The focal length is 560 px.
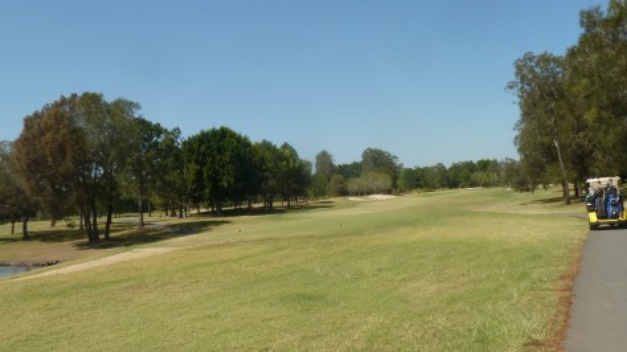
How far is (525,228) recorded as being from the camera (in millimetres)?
28614

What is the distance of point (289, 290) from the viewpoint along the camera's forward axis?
14871mm

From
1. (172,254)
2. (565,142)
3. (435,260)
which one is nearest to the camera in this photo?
(435,260)

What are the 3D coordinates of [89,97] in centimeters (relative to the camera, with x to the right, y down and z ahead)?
(-2088, -735, 5321)

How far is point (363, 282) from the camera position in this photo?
14977 mm

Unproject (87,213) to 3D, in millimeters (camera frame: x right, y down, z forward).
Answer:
(-21924, 3665, 55698)

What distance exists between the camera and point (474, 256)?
723 inches

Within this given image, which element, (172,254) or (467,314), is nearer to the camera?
(467,314)

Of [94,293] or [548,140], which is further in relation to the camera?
[548,140]

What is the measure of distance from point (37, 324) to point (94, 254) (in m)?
29.8

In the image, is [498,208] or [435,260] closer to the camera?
[435,260]

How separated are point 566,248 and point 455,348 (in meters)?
13.1

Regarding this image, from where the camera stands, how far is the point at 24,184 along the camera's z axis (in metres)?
53.7

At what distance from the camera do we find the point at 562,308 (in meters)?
9.82

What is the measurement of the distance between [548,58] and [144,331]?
53126 millimetres

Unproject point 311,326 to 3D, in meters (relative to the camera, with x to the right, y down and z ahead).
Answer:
(-0.03, 2.73, 10.25)

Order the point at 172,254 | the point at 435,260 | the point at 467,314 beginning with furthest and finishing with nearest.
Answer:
the point at 172,254
the point at 435,260
the point at 467,314

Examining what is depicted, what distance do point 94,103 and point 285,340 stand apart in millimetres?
49136

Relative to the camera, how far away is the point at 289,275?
1791 cm

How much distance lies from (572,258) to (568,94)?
39.9 metres

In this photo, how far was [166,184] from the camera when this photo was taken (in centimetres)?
7366

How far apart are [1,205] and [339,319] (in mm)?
67489

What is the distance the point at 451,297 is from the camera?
11.7 meters
